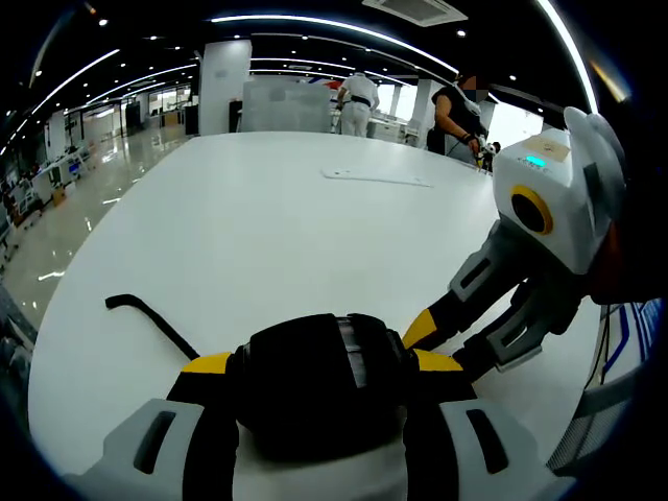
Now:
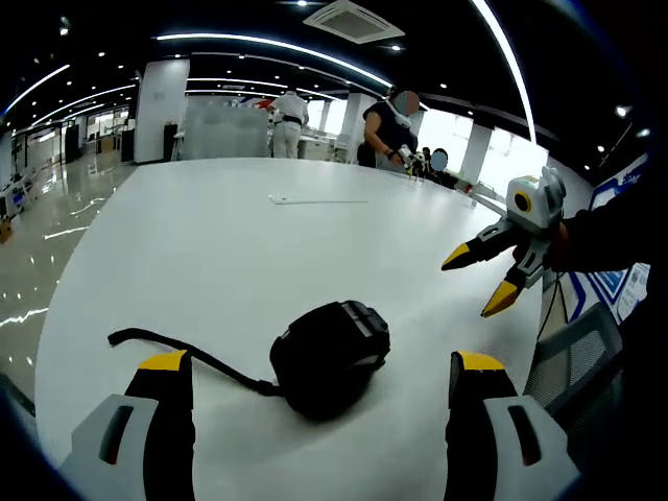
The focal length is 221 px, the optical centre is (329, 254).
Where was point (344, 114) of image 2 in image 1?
[415, 99]
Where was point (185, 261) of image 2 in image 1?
[207, 230]
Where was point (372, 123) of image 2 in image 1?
[442, 106]
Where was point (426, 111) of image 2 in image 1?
[496, 103]
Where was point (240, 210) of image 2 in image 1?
[285, 181]
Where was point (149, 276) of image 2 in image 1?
[167, 242]
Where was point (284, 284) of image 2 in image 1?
[309, 268]
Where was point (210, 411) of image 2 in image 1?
hidden
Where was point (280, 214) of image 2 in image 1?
[328, 189]
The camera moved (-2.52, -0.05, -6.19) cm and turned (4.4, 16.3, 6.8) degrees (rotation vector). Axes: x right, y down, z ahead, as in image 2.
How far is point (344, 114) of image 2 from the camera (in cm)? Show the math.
Match in image 1: (415, 99)
Lens distortion: too large to triangulate
Depth by eye ≈ 541.9 cm
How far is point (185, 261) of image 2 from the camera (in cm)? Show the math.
Match in image 1: (207, 230)
Lens distortion: too large to triangulate
Depth by eye ≈ 27.2 cm
